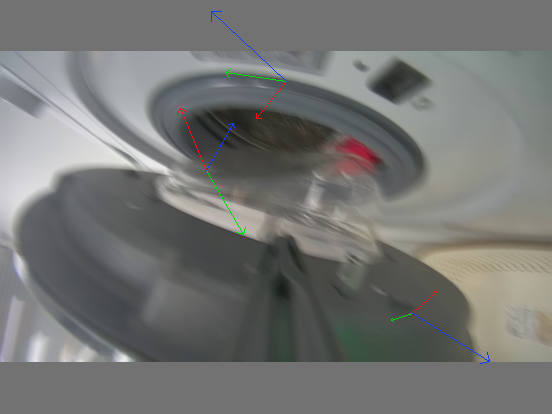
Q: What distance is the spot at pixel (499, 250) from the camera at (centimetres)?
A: 32.9
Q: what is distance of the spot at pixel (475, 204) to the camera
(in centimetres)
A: 25.8
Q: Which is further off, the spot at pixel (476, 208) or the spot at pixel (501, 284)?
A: spot at pixel (501, 284)
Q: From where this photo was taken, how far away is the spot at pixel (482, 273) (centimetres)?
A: 37.9
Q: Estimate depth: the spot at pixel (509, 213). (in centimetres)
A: 24.7
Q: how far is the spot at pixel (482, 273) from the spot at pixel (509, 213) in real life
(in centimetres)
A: 19.3
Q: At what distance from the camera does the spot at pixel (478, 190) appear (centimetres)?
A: 22.7
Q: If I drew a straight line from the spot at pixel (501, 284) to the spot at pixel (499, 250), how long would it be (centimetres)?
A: 10.6
